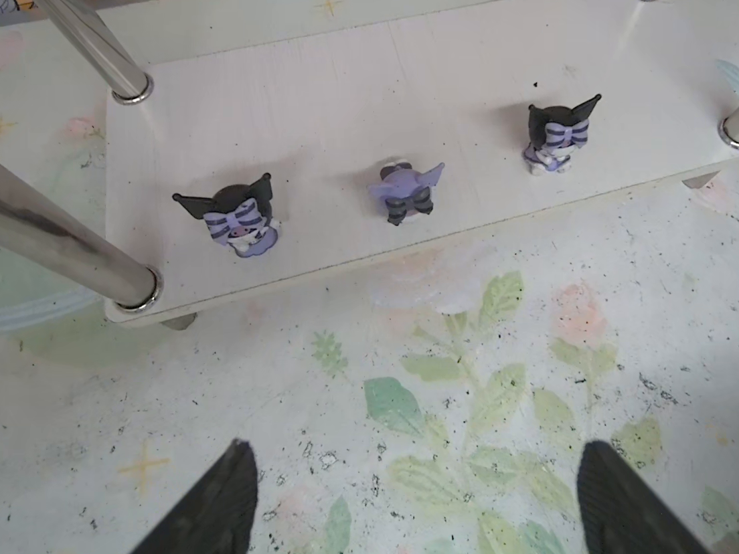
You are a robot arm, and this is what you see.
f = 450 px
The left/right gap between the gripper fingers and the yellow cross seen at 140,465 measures 19 cm to the left.
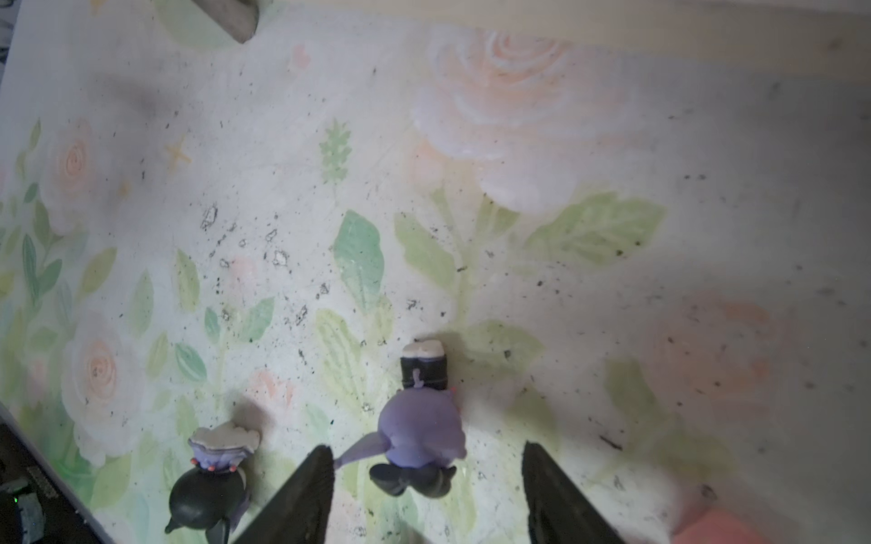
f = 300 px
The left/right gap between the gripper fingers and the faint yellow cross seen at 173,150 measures 19 cm to the left.
